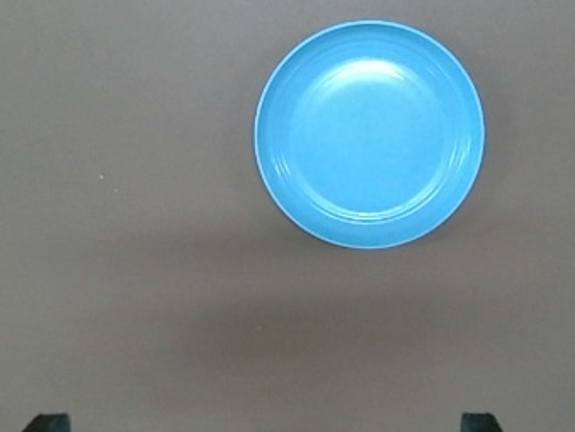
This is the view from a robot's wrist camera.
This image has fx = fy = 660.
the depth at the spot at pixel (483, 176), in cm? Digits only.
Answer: 59.1
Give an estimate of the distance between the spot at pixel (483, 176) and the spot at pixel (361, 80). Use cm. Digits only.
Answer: 14.1
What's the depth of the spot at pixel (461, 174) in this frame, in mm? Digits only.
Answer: 571
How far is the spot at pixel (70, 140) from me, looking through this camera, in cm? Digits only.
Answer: 59.9
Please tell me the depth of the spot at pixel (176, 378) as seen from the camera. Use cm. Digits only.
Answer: 64.2
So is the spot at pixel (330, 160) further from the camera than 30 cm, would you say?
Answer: Yes.
